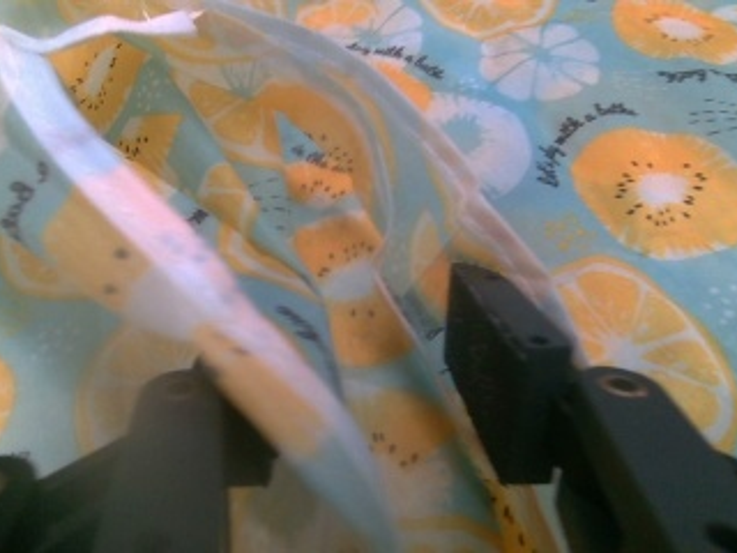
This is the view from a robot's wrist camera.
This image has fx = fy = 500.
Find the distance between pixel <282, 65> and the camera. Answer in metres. 0.141 metres
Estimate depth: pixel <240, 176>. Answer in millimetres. 132 millimetres
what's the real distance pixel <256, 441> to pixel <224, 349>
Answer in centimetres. 1.5 centimetres
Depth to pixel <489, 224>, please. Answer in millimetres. 107 millimetres
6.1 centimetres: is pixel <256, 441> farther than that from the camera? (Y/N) Y
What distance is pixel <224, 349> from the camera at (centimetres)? 7.8 centimetres
